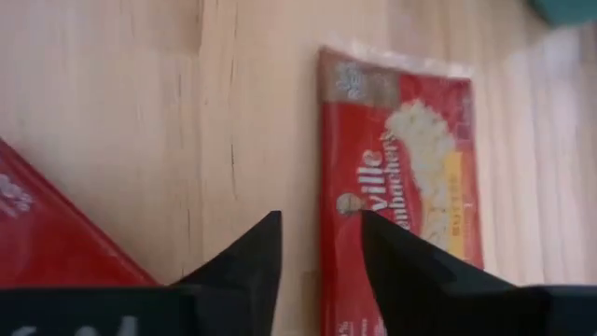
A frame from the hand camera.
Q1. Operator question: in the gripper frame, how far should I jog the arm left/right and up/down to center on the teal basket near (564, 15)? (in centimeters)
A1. 20.0cm right / 8.6cm up.

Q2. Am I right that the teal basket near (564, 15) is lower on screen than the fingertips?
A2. No.

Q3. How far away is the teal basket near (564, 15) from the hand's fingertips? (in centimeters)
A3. 27.6cm.

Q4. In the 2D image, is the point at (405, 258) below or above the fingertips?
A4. Below.

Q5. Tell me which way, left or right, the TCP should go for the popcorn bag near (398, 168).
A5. Right.

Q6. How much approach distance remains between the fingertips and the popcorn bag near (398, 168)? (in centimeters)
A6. 5.8cm.

